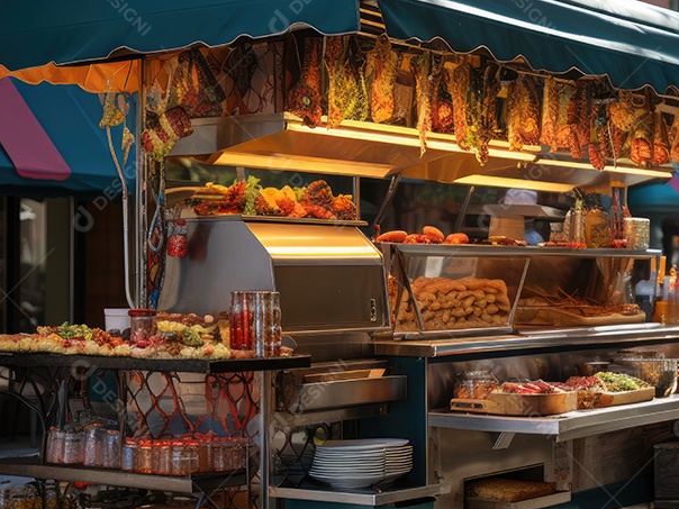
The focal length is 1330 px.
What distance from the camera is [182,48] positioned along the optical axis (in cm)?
690

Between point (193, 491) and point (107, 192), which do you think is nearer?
point (193, 491)

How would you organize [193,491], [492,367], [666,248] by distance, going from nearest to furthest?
[193,491] < [492,367] < [666,248]

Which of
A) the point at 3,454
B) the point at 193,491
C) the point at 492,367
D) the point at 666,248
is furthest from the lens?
the point at 666,248

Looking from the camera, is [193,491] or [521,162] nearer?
[193,491]

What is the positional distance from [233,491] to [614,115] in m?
4.77

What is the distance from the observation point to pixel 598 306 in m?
9.61

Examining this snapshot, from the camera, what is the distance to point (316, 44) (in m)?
7.66

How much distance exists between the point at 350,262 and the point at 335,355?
52 cm

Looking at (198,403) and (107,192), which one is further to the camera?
(107,192)

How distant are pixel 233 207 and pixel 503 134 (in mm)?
2608

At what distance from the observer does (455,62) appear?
27.9 ft

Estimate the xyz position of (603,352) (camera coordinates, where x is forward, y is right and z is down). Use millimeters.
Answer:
(8801, 1756, 651)

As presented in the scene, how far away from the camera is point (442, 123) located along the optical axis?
28.1ft

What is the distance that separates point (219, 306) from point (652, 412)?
271 cm

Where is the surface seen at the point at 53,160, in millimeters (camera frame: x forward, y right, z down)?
(13799, -2907, -958)

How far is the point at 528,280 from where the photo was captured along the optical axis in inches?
374

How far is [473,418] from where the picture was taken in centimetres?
688

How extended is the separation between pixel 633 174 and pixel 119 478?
5.76 meters

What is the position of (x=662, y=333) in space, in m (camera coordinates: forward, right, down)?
(9.45, 2.32, 0.56)

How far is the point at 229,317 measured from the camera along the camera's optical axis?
6.52m

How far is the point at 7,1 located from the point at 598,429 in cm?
405

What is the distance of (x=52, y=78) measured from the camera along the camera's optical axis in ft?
29.0
